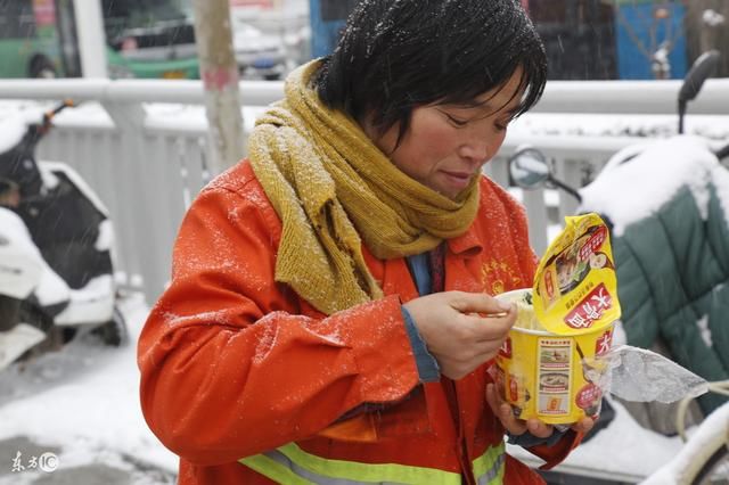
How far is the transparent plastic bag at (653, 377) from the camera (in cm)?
169.6
